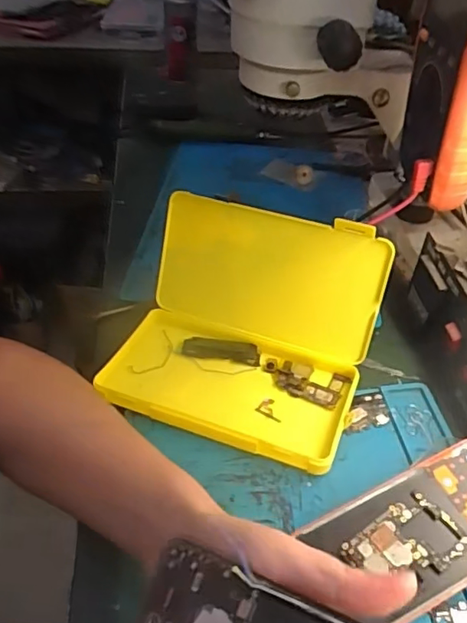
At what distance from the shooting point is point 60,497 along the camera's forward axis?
1.128 feet

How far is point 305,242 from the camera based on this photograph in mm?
459

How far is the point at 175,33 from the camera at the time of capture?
0.923 m

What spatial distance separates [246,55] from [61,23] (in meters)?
0.725

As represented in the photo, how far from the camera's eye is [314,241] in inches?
17.94

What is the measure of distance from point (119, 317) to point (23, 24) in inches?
29.14

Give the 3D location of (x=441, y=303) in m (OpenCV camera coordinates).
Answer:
(0.173, -0.006, 0.453)

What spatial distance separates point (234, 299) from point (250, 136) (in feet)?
1.209

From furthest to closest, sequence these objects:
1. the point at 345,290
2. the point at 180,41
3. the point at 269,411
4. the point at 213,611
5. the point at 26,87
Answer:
1. the point at 26,87
2. the point at 180,41
3. the point at 345,290
4. the point at 269,411
5. the point at 213,611

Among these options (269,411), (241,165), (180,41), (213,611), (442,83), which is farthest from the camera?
(180,41)

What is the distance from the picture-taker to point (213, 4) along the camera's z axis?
3.398 ft

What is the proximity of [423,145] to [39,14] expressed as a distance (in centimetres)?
88.8

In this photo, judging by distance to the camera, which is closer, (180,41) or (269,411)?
(269,411)

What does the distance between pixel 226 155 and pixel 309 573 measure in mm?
642

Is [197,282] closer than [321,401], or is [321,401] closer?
[321,401]

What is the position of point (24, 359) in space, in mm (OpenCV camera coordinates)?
(-148, 34, 395)

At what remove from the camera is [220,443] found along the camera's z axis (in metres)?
0.407

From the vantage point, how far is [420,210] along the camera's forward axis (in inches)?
24.06

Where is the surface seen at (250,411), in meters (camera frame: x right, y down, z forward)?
(0.014, 0.079, 0.430)

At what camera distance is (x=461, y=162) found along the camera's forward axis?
391 millimetres

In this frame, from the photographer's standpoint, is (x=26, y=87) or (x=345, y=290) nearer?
(x=345, y=290)

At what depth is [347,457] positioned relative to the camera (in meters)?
0.407

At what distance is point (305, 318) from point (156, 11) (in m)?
0.888
